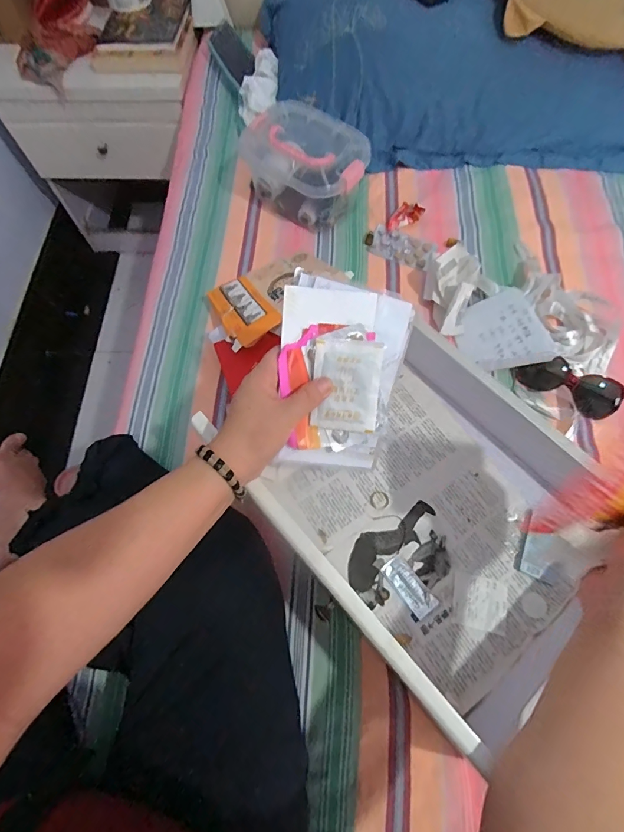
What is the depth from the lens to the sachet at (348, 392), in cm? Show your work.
Edge pixels: (348, 338), (348, 432)
Physical size across the line of sight ≈ 8.5 cm
Size in the image = 432 - 338 = 94 px
Focal length ≈ 410 px
Distance from the camera = focal length * physical size / size in the image = 410 * 8.5 / 94 = 37.1 cm
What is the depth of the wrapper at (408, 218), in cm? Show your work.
Edge pixels: (416, 203), (391, 231)
Physical size across the line of sight ≈ 6.5 cm
Size in the image = sqrt((416 - 391)^2 + (231 - 203)^2) = 38 px
Distance from the camera = focal length * physical size / size in the image = 410 * 6.5 / 38 = 70.1 cm
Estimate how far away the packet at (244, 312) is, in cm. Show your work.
Edge pixels: (215, 287), (255, 343)
Physical size across the line of sight ≈ 10.1 cm
Size in the image = sqrt((255 - 215)^2 + (343 - 287)^2) = 69 px
Distance from the camera = focal length * physical size / size in the image = 410 * 10.1 / 69 = 60.0 cm
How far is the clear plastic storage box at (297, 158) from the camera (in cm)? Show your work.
Edge pixels: (242, 131), (353, 190)
Physical size across the line of sight ≈ 21.2 cm
Size in the image = sqrt((353 - 242)^2 + (190 - 131)^2) = 126 px
Distance from the camera = focal length * physical size / size in the image = 410 * 21.2 / 126 = 69.0 cm
